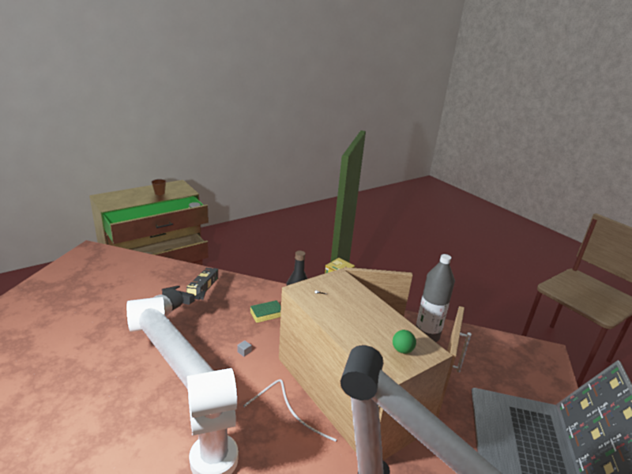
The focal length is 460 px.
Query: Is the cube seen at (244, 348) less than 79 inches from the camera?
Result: Yes
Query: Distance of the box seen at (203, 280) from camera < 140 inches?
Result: Yes
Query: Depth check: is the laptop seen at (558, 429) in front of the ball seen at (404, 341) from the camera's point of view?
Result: No
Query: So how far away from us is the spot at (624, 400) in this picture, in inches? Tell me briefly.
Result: 45.0 inches or so.
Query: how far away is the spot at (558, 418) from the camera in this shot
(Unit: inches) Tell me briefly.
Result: That's 51.1 inches.
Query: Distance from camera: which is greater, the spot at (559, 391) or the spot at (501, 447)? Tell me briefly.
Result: The more distant is the spot at (559, 391).
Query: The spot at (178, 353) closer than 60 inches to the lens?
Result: Yes
